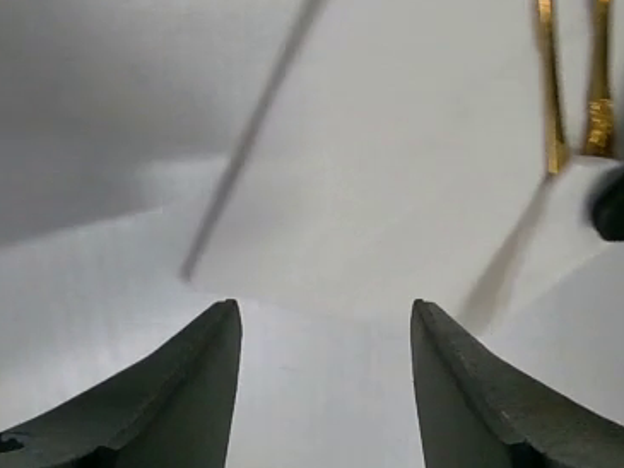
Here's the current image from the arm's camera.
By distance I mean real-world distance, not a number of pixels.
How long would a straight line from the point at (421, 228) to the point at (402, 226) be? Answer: 0.008 meters
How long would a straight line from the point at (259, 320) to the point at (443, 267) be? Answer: 0.070 meters
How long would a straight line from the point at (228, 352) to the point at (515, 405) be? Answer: 0.067 meters
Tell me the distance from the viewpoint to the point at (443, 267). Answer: 0.234 meters
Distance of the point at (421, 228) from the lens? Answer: 0.220 meters
